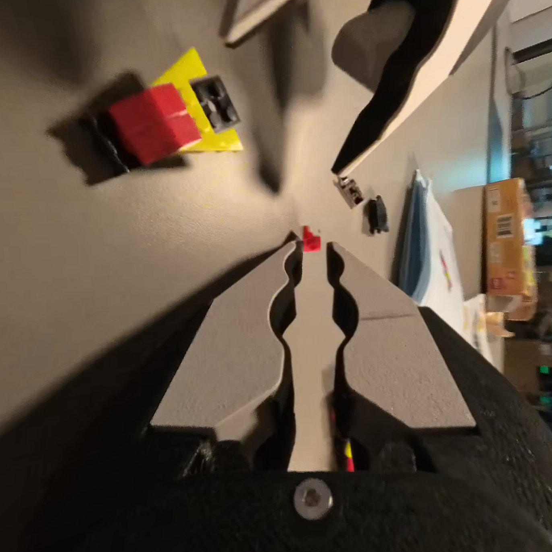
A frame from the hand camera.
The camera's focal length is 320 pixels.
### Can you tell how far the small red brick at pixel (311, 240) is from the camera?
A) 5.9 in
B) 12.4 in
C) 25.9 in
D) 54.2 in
A) 5.9 in

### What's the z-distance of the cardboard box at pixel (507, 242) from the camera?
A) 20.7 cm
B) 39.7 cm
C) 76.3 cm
B) 39.7 cm

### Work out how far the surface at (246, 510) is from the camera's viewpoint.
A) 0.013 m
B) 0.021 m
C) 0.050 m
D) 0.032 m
C) 0.050 m

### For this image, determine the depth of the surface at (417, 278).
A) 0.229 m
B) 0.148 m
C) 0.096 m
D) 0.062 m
A) 0.229 m

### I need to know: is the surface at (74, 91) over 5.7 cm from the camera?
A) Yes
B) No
A) Yes

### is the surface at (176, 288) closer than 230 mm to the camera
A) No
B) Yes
B) Yes

